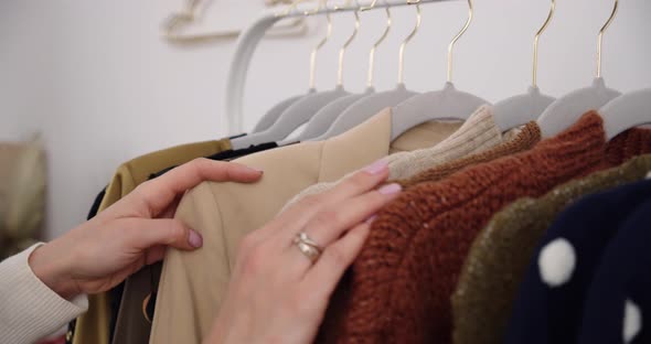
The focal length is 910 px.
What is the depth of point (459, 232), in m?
0.536
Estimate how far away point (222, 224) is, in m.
0.696
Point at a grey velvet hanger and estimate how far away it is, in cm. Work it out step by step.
Pixel: (275, 114)
Edges: (252, 131), (308, 90)
Size in pixels = sqrt((308 - 252)^2 + (131 - 90)^2) = 69 px
True size: about 8.0 cm
Depth = focal length * true size / size in pixels = 910 * 8.0 / 69 = 105.5 cm
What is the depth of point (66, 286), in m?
0.785
